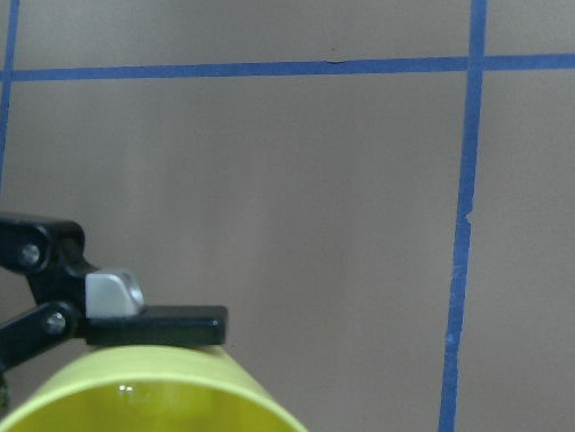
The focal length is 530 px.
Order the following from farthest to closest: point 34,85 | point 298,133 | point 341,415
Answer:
point 34,85
point 298,133
point 341,415

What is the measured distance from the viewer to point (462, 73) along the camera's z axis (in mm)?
366

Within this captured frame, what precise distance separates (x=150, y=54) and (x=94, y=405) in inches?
12.66

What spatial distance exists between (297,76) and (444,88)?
0.106 m

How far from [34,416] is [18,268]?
0.049 metres

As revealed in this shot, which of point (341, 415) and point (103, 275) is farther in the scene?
point (341, 415)

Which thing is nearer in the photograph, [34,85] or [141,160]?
[141,160]

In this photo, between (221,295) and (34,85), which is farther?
(34,85)

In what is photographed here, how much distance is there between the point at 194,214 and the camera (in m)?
0.414

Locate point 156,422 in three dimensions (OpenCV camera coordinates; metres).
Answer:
(-0.051, 0.080, 0.201)

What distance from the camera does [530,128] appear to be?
0.352m

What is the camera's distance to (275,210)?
0.395m

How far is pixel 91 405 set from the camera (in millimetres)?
189

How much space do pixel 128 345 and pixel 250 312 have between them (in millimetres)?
223

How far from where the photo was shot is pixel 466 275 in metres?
0.355

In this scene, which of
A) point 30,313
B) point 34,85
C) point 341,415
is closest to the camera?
point 30,313

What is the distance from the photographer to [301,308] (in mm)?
384

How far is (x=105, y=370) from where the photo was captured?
0.505ft

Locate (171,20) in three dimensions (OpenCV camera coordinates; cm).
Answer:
(-9.5, -16.0, 43.2)

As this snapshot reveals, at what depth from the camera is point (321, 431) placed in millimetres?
374

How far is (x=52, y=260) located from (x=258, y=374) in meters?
0.244

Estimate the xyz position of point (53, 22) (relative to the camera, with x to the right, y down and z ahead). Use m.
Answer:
(-0.209, -0.173, 0.465)

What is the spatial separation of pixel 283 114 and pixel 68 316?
0.857 ft
